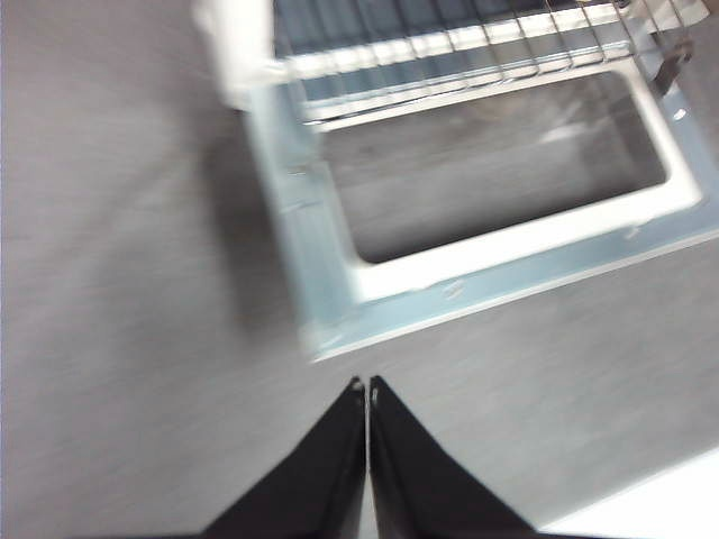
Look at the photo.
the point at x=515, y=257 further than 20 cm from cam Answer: Yep.
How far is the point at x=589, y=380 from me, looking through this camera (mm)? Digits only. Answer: 337
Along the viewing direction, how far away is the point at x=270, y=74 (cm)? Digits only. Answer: 29.1
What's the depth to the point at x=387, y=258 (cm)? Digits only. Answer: 33.5
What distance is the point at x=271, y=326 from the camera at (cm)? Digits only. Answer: 31.1
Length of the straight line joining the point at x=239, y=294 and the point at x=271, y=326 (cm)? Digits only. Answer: 2.7
